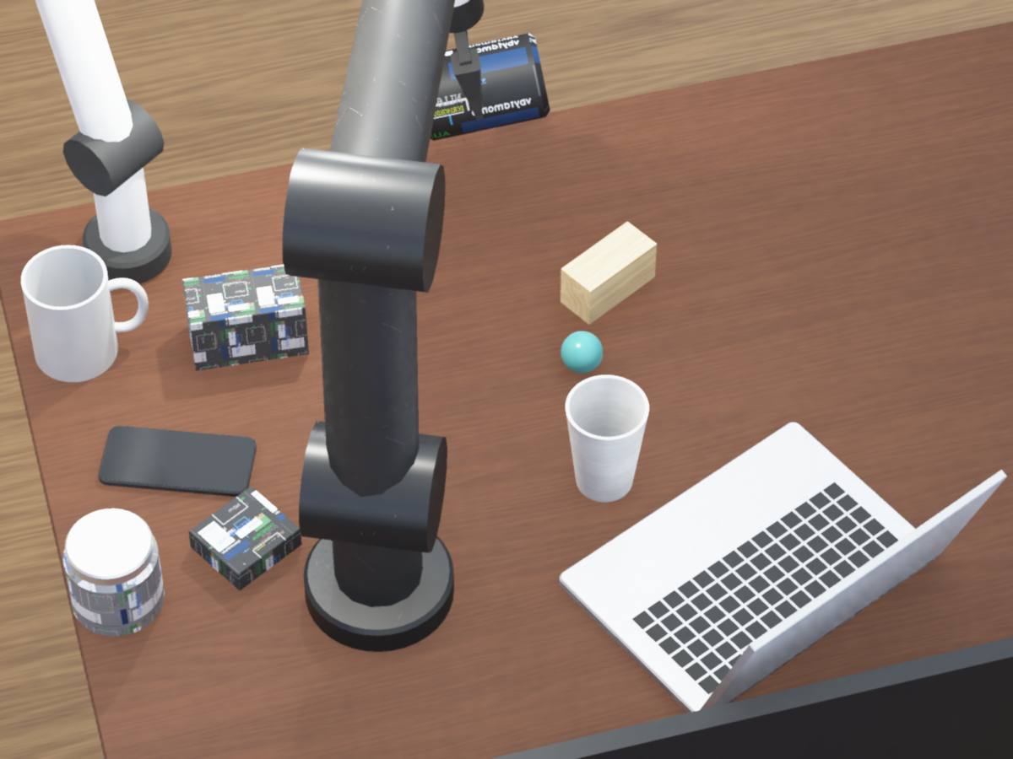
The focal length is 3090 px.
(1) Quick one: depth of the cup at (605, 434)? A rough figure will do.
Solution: 3.1 metres.
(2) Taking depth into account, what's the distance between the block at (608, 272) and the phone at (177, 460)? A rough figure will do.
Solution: 0.5 metres.
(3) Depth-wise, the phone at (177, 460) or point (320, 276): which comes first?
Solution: Point (320, 276).
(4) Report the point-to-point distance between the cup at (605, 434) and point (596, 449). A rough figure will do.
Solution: 0.1 metres.
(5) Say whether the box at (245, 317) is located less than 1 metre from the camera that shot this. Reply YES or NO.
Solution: NO.
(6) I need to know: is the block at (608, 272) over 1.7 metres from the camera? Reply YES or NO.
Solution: YES.
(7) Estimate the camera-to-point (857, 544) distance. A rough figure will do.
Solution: 3.0 metres.
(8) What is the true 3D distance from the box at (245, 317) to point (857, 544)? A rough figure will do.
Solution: 0.7 metres.
